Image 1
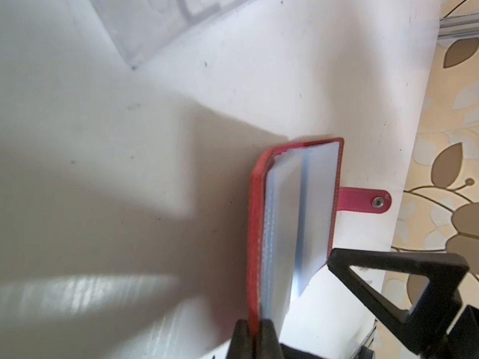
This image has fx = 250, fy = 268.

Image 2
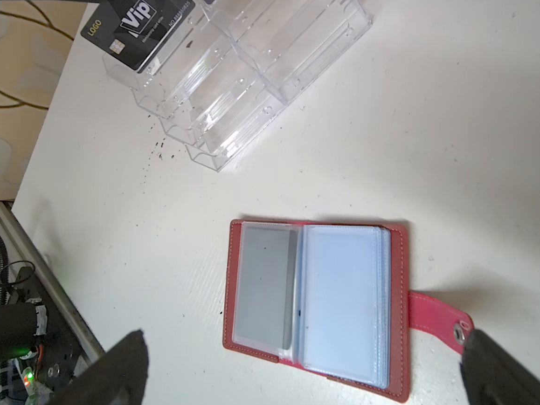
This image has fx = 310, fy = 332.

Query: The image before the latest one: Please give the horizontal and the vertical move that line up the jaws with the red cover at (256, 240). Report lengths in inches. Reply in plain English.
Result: 0.0 inches to the right and 1.1 inches up in the end effector's frame.
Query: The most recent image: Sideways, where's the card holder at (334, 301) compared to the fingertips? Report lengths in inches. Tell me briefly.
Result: Looks like 1.0 inches to the right.
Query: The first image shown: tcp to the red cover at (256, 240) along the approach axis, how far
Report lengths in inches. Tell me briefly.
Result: 0.7 inches along the approach axis.
